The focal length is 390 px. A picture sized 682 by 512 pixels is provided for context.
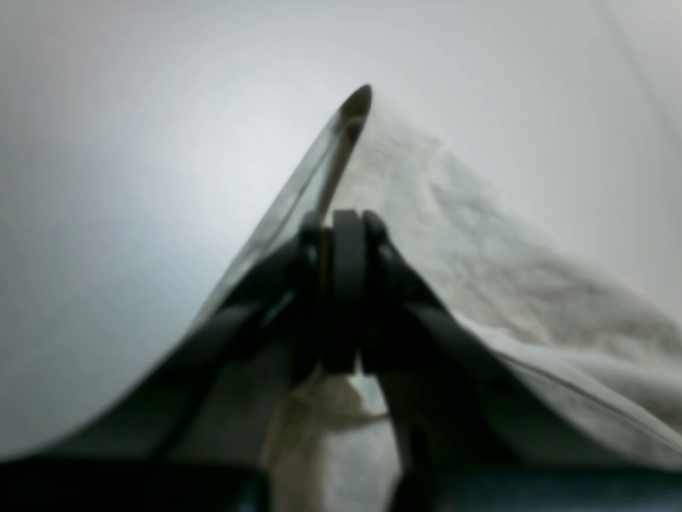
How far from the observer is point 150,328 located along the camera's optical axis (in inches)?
4.57

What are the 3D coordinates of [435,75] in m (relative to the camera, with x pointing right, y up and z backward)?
(0.046, 0.087, -0.188)

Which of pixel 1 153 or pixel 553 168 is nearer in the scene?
pixel 1 153

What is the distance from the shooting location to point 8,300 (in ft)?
0.338

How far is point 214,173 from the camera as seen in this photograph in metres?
0.133

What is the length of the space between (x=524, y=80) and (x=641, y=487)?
0.227 meters

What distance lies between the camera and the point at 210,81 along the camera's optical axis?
0.139 m

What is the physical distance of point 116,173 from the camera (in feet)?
0.398

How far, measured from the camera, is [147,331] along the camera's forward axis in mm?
115

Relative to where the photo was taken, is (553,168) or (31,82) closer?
(31,82)

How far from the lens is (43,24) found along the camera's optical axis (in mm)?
121

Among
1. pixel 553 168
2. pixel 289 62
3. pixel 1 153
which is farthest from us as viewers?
pixel 553 168

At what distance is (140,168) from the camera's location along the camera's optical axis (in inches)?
4.89

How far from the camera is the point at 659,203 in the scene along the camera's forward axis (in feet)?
0.824

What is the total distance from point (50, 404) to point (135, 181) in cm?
6.9

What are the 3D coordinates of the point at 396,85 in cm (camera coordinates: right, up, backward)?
(2.5, 7.7, -17.6)

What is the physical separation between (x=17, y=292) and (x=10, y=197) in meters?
0.028

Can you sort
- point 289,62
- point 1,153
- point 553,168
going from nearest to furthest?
point 1,153 < point 289,62 < point 553,168

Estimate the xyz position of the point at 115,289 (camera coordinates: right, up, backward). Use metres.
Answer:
(-0.068, -0.010, -0.115)

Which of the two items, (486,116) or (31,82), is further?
(486,116)

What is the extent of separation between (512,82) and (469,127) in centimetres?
4.9
